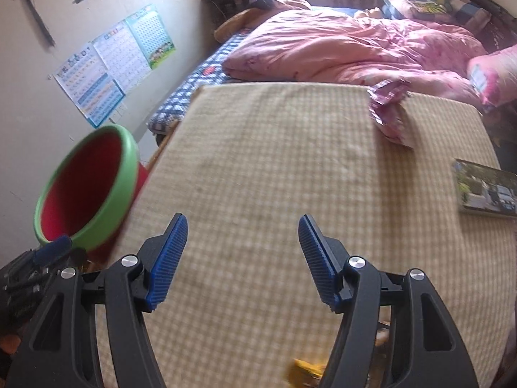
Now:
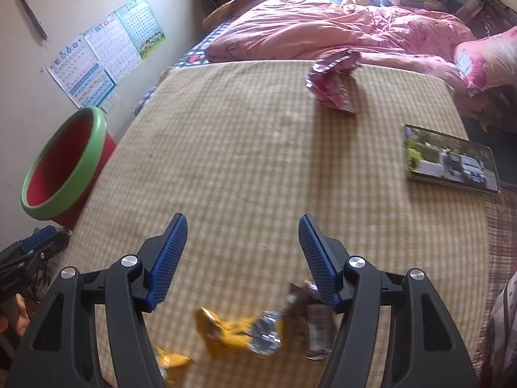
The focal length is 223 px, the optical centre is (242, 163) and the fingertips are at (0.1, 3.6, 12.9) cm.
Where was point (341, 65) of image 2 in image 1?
[397, 96]
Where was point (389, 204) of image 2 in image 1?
[448, 237]
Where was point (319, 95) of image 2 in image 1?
[383, 128]
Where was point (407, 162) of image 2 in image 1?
[460, 196]
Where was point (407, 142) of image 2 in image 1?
[458, 177]
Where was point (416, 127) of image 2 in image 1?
[463, 161]
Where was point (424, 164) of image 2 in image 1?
[472, 197]
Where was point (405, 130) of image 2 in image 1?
[456, 165]
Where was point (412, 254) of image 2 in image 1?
[465, 280]
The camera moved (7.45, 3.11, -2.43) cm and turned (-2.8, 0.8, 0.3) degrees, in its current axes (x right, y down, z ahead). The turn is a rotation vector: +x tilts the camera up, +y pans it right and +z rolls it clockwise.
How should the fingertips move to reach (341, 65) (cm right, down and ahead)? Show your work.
In image 1: (397, 96)
Lens distortion: too large to triangulate
Estimated depth ≈ 27.0 cm
Right of the camera ≈ 14.1 cm
Down from the camera ≈ -13.9 cm
Offset = (right, down, depth) - fingertips = (14.1, -13.9, 27.0) - (0.1, 3.6, 12.9) = (14.0, -17.5, 14.1) cm
Is that point where the fingertips would close? no
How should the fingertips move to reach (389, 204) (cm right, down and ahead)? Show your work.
In image 1: (448, 237)
Lens distortion: too large to triangulate
Estimated depth ≈ 18.2 cm
Right of the camera ≈ 14.6 cm
Down from the camera ≈ 4.0 cm
Offset = (right, down, depth) - fingertips = (14.6, 4.0, 18.2) - (0.1, 3.6, 12.9) = (14.5, 0.4, 5.3) cm
Is that point where the fingertips would close? no
